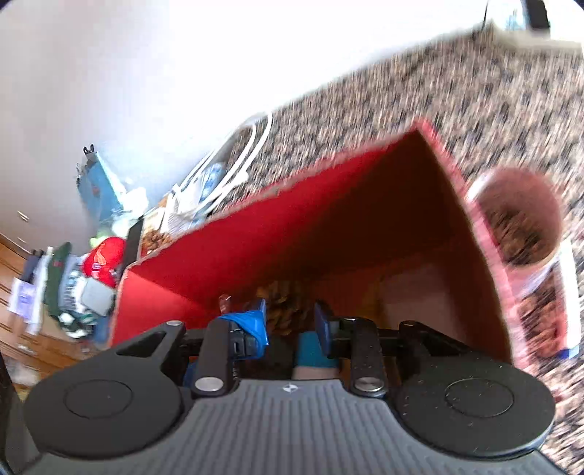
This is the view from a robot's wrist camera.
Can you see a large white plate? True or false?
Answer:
false
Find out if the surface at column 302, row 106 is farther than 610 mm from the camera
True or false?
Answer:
false
